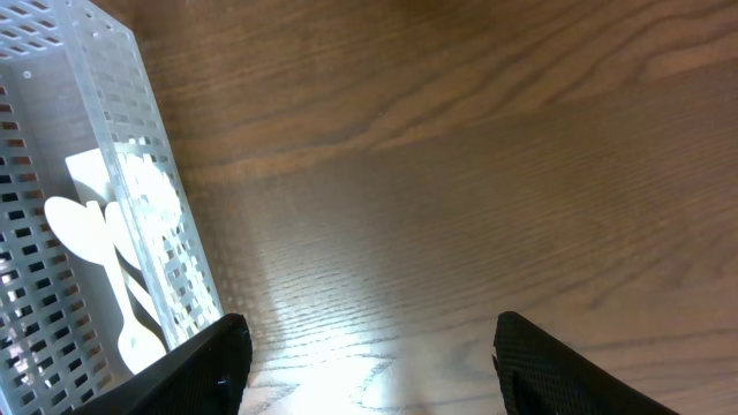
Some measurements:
Where does the white basket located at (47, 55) sit laterally compared with the fingertips? Roughly is fine.
Answer: 250 millimetres left
Compute the distance between the fingertips and the white spoon located at (75, 223). Roughly is fine.
Answer: 301 millimetres
What up/down adjustment of the end effector, in its own frame, centers it on the white basket? Roughly is fine.
Answer: 57 millimetres up
